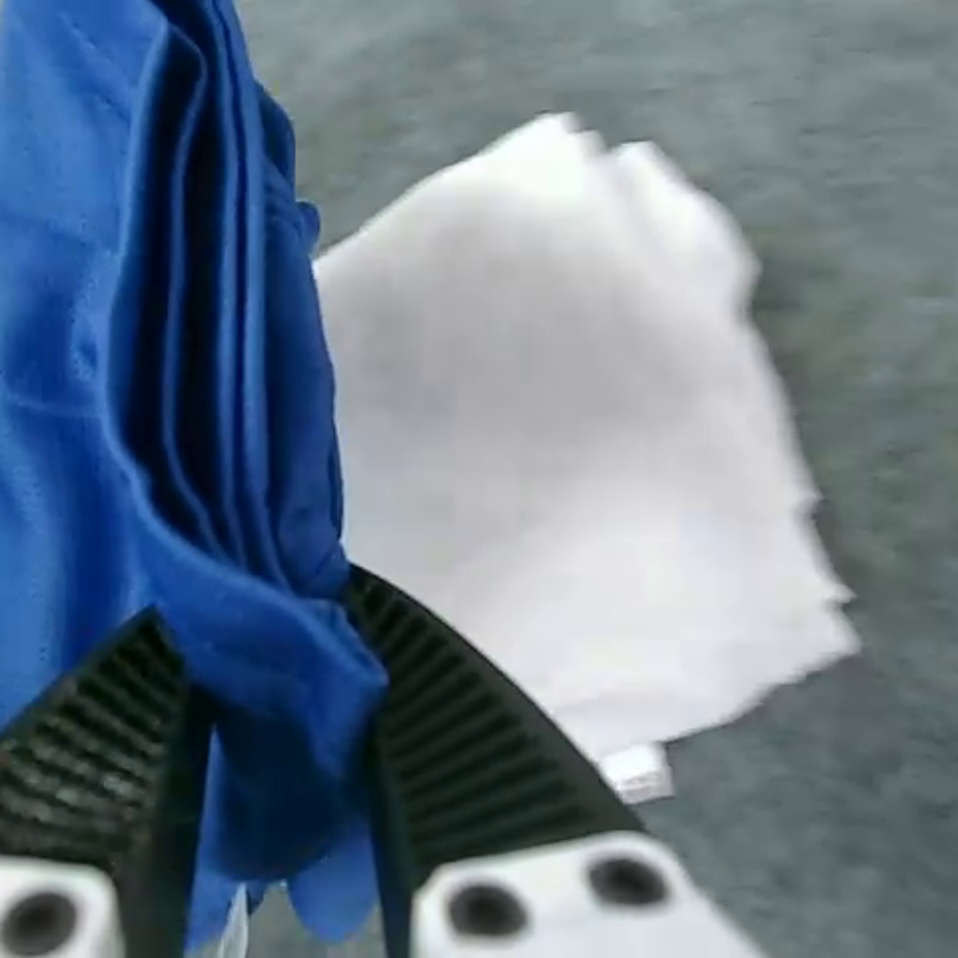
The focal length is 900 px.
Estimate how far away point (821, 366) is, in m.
0.234
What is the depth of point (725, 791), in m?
0.218
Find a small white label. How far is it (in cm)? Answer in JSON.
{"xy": [633, 771], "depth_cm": 21.7}
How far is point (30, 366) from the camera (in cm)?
13.2
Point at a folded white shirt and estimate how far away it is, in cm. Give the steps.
Pixel: (559, 460)
Opposite edges: (479, 151), (648, 740)
Span in the image = sqrt((648 - 479)^2 + (740 - 151)^2) = 613 px
Physical span: about 14.8 cm
Distance = focal length * physical span / span in the image = 900 * 14.8 / 613 = 21.7 cm
